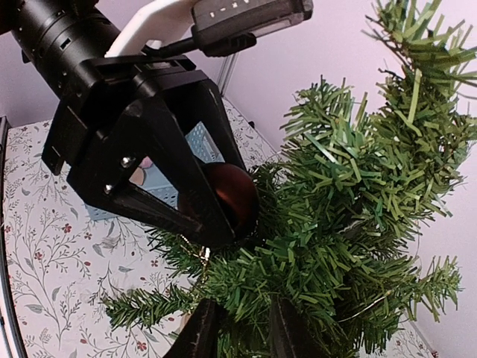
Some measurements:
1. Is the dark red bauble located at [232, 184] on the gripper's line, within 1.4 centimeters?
no
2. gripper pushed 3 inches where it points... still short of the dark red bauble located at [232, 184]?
no
